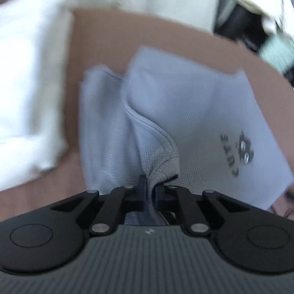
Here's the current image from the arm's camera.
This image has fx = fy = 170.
Does the surface at 37,186 appear deeper in the image than the surface at 94,9?
nope
What's the depth of the brown sheet located at 192,39 in this frame, in mm?
approx. 403 millimetres
Guess how far the surface at 24,39 is from the lens. Use mm.
approx. 146 millimetres
Check whether the distance from the camera to the surface at 128,19 exceeds 150 millimetres.
yep
Depth reading at the surface at 220,67, in mm?
approx. 367 millimetres
Compute the depth of the surface at 201,11 in camera coordinates. Use mm.
approx. 535 millimetres
